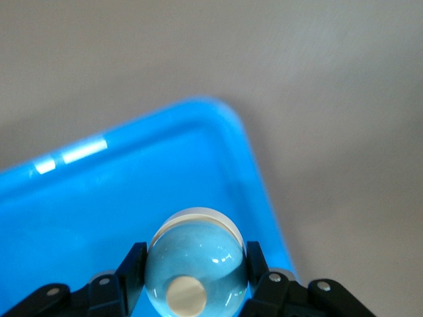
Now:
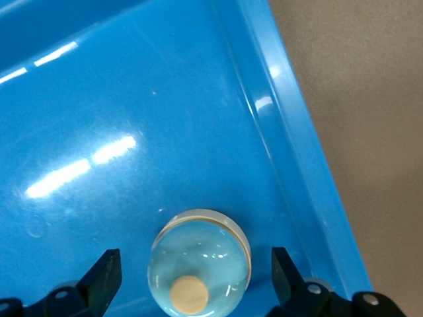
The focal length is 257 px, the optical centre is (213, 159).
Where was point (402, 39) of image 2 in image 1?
[340, 172]
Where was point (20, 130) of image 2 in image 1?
[71, 224]
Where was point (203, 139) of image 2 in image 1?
hidden
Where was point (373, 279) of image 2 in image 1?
out of view
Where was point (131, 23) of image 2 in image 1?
[157, 154]
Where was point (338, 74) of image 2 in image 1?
[300, 193]
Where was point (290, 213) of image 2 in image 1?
hidden
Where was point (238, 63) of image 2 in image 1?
[235, 188]
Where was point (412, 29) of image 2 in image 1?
[345, 167]
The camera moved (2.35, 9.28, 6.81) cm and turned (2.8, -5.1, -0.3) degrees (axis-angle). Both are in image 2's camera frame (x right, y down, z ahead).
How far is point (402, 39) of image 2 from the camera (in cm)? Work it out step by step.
Match in image 1: (340, 172)
Lens distortion: small
Corrected for the turn = (340, 172) rotated by (-2.8, 5.1, 0.3) degrees = (370, 186)
Parallax in y = 186 − 39 = 147 px
Pixels from centre = 186 − 159 = 27 px
Depth = (focal length × move down − pixels from centre × move ahead) ÷ parallax = (257 × 9.28 − 27 × 6.81) ÷ 147 = (2384.96 − 183.87) ÷ 147 = 2201.09 ÷ 147 = 15.0 cm
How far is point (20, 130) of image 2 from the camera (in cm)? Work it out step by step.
Match in image 1: (71, 224)
Lens distortion: small
Corrected for the turn = (71, 224) rotated by (-2.8, 5.1, 0.3) degrees = (98, 234)
Parallax in y = 234 − 130 = 104 px
Pixels from centre = 234 − 159 = 75 px
Depth = (focal length × move down − pixels from centre × move ahead) ÷ parallax = (257 × 9.28 − 75 × 6.81) ÷ 104 = (2384.96 − 510.75) ÷ 104 = 1874.21 ÷ 104 = 18.0 cm
